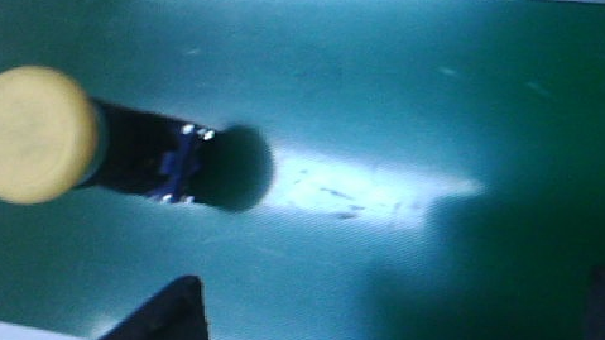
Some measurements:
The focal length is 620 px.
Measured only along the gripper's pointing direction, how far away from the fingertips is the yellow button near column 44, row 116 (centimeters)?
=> 5.3 centimeters.
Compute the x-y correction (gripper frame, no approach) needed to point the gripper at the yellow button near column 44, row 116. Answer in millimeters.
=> 92 millimeters to the left, 23 millimeters up.
